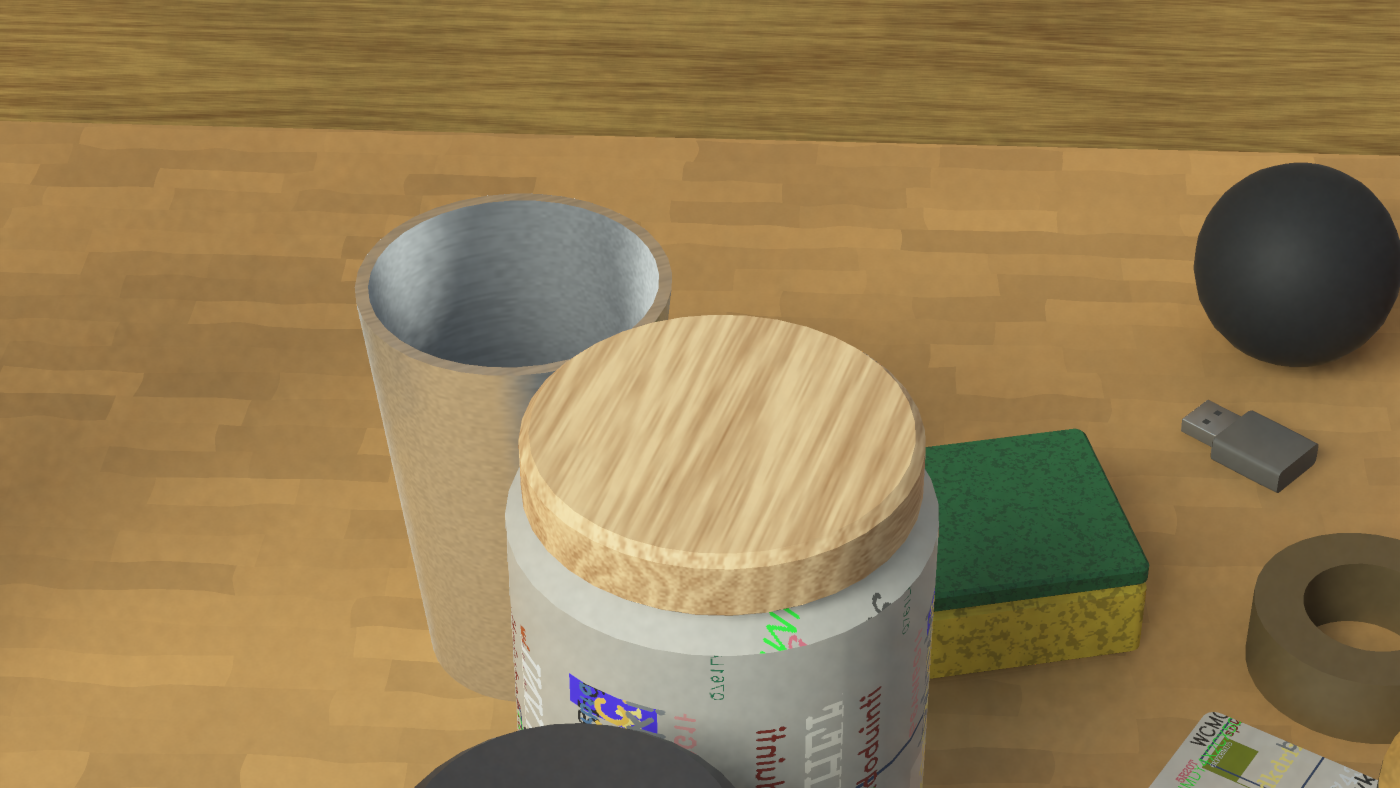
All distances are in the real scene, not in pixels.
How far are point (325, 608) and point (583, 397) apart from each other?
0.190 m

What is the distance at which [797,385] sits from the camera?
1.780 feet

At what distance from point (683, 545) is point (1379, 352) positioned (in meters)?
0.350

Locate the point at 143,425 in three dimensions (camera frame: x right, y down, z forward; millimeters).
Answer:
(-153, 9, 767)

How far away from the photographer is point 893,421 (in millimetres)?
534

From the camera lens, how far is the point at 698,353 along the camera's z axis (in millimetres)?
551

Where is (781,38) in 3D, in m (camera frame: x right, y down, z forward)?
(0.032, -0.138, 1.089)

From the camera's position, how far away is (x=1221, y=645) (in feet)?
2.281

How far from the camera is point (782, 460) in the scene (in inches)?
20.64

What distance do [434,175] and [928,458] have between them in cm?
22.8

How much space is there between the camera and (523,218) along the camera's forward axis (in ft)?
2.176

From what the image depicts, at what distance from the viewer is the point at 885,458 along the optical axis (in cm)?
52.5

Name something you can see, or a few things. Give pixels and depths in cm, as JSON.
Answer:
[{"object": "plug", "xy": [1251, 444], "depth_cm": 74.7}, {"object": "ball", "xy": [1298, 264], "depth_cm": 74.9}]

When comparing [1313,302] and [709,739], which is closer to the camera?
[709,739]

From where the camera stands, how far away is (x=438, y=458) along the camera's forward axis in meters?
0.630

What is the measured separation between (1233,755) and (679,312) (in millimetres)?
225

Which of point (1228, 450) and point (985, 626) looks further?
point (1228, 450)
